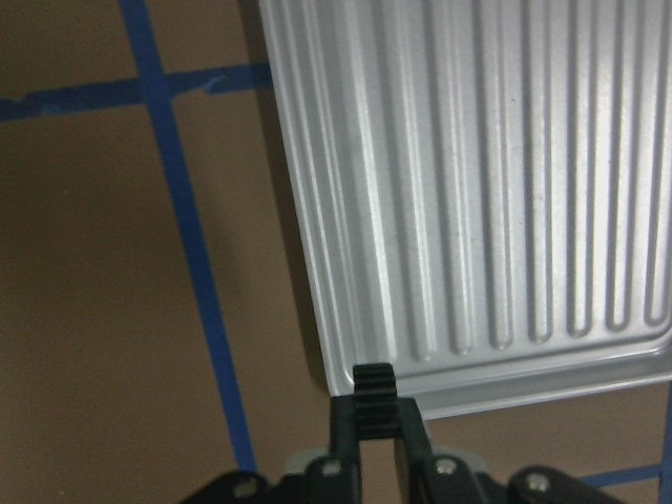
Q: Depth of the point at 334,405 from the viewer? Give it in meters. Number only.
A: 0.152
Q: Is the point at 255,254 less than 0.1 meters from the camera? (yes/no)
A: no
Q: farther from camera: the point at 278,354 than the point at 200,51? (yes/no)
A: yes
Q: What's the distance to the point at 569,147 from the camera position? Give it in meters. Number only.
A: 0.218
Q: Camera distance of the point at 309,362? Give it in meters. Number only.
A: 0.244
